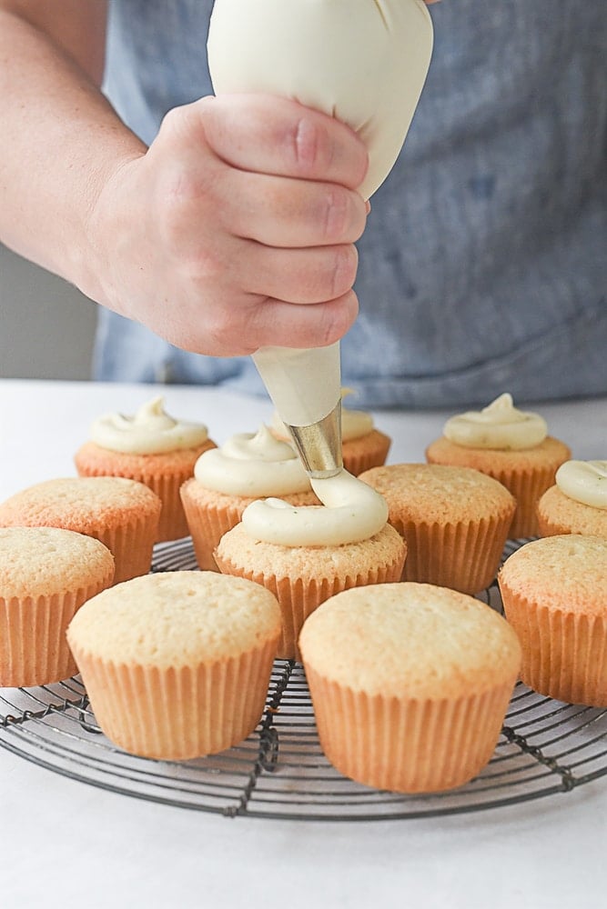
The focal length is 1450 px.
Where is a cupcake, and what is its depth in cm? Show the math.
Pixel: (409, 684)
Endpoints: (318, 610), (492, 752)
Size in pixels = √((492 − 318)² + (752 − 610)²) = 225 px
Actual size ≈ 7.1 cm
Distance = focal length × actual size / size in pixels = 1450 × 7.1 / 225 = 45.8 cm
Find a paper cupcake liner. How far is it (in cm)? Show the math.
Pixel: (408, 735)
Endpoints: (318, 730), (497, 741)
Size in pixels = √((497 − 318)² + (741 − 730)²) = 179 px
Actual size ≈ 5.6 cm
Distance = focal length × actual size / size in pixels = 1450 × 5.6 / 179 = 45.4 cm
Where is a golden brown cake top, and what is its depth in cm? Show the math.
Pixel: (410, 642)
Endpoints: (301, 633), (520, 649)
Size in pixels = √((520 − 301)² + (649 − 633)²) = 220 px
Actual size ≈ 7.0 cm
Distance = focal length × actual size / size in pixels = 1450 × 7.0 / 220 = 46.1 cm
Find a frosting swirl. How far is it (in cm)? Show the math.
Pixel: (324, 519)
Endpoints: (244, 526), (386, 504)
Size in pixels = √((386 − 244)² + (526 − 504)²) = 144 px
Actual size ≈ 5.4 cm
Distance = focal length × actual size / size in pixels = 1450 × 5.4 / 144 = 54.4 cm
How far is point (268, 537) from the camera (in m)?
0.547
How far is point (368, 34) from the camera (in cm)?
43.9
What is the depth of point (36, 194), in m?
0.567
